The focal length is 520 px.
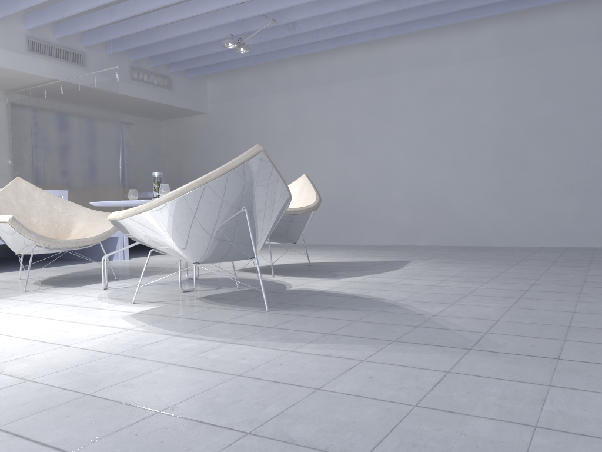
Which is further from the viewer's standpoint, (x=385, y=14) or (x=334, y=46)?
(x=334, y=46)

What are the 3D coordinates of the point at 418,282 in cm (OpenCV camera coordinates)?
(71, 34, 315)

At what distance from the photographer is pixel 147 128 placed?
829 centimetres

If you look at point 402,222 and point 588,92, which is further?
point 402,222

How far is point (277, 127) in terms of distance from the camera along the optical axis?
24.3 ft

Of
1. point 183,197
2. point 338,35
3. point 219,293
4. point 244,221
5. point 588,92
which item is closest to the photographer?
point 183,197

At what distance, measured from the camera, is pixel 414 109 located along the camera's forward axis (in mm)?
6368

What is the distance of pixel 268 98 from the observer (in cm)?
745

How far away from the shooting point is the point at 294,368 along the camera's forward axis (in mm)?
1490

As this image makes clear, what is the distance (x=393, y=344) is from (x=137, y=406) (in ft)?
2.79

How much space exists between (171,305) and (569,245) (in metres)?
4.61

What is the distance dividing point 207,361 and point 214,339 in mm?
283

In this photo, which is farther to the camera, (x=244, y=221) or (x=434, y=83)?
(x=434, y=83)

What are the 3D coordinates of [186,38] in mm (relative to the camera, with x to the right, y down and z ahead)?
(-1373, -2237, 6228)

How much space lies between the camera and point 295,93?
284 inches

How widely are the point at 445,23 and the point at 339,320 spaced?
4.64 metres

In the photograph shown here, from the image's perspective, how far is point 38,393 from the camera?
1.33 m

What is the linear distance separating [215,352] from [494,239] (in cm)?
494

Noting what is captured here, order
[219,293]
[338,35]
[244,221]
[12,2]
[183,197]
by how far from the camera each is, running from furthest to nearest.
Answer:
[338,35] → [12,2] → [219,293] → [244,221] → [183,197]

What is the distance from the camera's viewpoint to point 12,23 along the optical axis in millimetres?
5409

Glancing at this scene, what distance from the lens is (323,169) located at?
7.04m

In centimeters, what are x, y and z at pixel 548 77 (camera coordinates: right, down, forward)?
(266, -159, 561)

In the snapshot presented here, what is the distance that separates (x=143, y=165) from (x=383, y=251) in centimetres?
440
